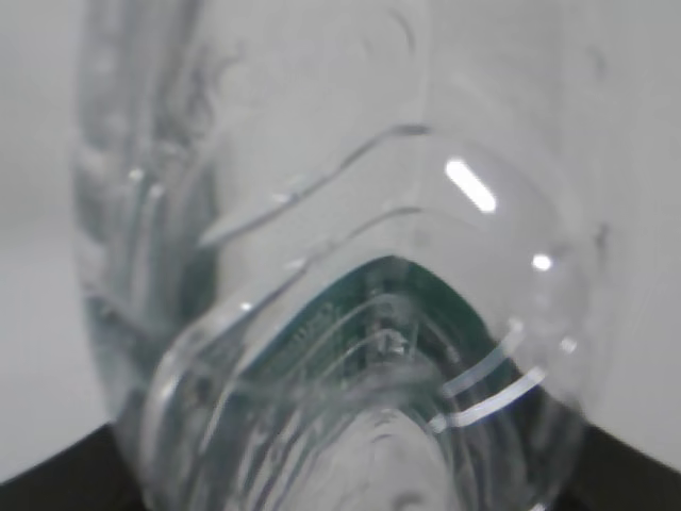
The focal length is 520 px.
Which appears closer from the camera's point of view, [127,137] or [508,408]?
[508,408]

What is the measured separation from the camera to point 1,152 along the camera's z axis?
0.892 ft

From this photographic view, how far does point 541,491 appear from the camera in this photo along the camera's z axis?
69 millimetres

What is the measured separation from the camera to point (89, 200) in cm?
31.6

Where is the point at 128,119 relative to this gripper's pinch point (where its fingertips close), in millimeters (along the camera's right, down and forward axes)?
(-127, -95, 192)

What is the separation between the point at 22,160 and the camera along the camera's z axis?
283mm

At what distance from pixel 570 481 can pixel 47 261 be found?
0.33 meters

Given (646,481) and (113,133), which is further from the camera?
(113,133)

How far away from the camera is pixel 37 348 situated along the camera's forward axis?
33.8 centimetres

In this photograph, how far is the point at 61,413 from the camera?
1.236 feet

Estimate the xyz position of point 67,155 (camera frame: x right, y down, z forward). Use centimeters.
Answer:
(-15.9, -4.7, 30.4)

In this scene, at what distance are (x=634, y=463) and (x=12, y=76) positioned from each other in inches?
11.83

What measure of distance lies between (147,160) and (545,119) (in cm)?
26.1

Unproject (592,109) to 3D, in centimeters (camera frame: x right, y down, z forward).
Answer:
(16.7, -8.5, 35.3)

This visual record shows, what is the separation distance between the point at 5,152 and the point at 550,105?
1.084ft

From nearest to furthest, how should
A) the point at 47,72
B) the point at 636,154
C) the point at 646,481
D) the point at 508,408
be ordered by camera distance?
the point at 646,481, the point at 508,408, the point at 47,72, the point at 636,154

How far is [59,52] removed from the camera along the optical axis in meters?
0.28

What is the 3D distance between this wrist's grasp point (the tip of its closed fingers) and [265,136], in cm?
22.9

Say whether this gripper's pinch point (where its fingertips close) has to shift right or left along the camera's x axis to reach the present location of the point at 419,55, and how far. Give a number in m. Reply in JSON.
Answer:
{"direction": "right", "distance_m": 0.053}

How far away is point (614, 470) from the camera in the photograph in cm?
6.7

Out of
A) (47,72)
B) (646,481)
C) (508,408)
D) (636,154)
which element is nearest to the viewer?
(646,481)

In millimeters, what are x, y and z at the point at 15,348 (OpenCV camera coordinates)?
(-201, 69, 323)

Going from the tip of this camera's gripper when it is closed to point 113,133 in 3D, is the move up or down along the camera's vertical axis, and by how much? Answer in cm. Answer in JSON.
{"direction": "up", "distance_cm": 8.6}

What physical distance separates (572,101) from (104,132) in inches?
11.81

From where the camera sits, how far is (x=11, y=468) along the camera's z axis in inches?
13.93

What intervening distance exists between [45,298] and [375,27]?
0.28m

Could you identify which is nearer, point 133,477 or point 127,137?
point 133,477
